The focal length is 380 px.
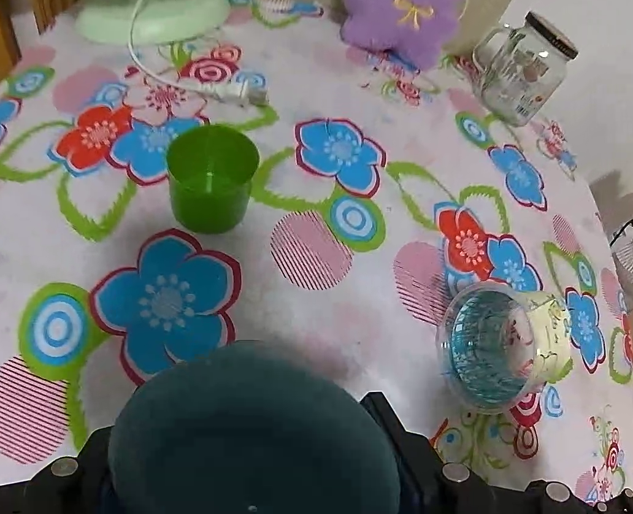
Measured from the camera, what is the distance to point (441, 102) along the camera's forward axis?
380 mm

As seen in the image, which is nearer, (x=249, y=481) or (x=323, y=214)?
(x=249, y=481)

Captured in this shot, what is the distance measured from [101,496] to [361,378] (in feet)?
0.556

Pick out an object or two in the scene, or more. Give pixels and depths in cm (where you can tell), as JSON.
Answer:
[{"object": "green cup", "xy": [211, 177], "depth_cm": 23.2}, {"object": "glass jar", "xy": [523, 71]}, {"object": "dark teal cup", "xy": [254, 469], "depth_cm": 6.1}]

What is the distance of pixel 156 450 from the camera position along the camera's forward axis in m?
0.060

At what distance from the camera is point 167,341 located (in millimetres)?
187

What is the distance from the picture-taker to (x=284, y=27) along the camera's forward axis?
0.371 metres

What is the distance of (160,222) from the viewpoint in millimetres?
218

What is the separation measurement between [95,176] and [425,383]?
25.5 centimetres

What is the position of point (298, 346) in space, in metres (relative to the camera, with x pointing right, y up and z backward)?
(-0.010, -0.050, -0.208)

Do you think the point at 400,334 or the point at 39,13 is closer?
the point at 400,334

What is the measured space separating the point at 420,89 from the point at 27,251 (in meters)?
0.395

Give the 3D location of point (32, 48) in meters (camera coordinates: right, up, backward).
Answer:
(-0.279, 0.232, -0.266)

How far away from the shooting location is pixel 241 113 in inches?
11.08

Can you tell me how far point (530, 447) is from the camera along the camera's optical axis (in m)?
0.223

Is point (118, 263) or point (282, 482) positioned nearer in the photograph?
point (282, 482)

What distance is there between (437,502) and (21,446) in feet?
0.654

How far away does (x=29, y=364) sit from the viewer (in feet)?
0.510
